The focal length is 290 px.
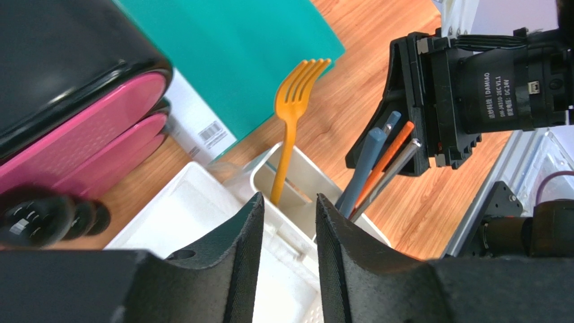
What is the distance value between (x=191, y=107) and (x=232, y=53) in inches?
3.23

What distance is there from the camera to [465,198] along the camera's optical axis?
46.4cm

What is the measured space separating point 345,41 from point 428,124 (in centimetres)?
25.6

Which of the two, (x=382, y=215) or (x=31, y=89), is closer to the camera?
(x=31, y=89)

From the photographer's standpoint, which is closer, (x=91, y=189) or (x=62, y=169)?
(x=62, y=169)

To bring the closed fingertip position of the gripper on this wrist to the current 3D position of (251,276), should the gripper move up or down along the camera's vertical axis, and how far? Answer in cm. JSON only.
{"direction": "down", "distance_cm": 1.9}

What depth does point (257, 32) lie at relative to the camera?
0.35m

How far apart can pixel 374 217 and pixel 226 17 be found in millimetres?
309

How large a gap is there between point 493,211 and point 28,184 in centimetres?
56.6

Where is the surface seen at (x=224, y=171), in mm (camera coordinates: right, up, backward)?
(-72, -8, -313)

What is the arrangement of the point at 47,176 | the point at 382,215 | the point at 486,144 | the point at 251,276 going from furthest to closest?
the point at 486,144 > the point at 382,215 > the point at 47,176 > the point at 251,276

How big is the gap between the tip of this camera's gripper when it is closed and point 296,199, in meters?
0.11

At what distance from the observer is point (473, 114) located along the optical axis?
196 millimetres

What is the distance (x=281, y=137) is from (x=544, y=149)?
0.56m

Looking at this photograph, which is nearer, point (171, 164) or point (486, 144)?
point (171, 164)

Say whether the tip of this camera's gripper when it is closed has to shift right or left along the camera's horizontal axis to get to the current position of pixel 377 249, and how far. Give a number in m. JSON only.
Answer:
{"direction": "right", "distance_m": 0.025}

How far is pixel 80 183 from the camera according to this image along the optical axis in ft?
0.61

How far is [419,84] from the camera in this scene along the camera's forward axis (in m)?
0.20

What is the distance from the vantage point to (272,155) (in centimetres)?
20.0

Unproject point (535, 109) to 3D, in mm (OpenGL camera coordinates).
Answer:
(147, 33, -173)

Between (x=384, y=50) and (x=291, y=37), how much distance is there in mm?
171

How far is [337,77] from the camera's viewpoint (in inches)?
16.00

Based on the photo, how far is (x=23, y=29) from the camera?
0.11 metres

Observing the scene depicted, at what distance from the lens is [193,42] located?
31.4cm

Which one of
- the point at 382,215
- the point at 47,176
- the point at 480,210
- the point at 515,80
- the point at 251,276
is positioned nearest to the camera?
the point at 251,276

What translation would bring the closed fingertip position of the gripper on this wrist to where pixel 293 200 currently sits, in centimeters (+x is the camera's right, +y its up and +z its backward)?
(0.3, -1.4, -11.5)

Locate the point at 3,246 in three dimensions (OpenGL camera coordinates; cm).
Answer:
(-12.2, -3.5, -12.2)
